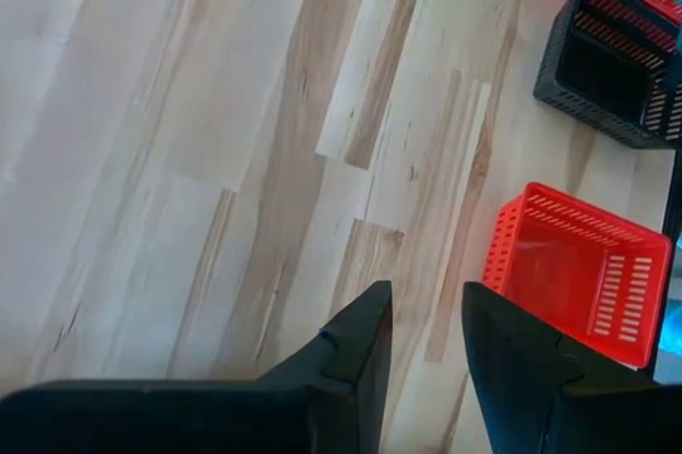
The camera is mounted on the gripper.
[request] If you stood in front of the camera looking at it, would the black basket located at (611, 39) be on your right?
A) no
B) yes
[reply] A
[request] If the black basket located at (611, 39) were slid straight up to the top edge of the photo, would it still be in the right half?
A) no
B) yes
[reply] B
[request] If the image is split into two equal columns numbered 0 and 1 from the left, which holds the red basket located at (577, 262), column 0 or column 1?
A) column 1
B) column 0
[reply] A
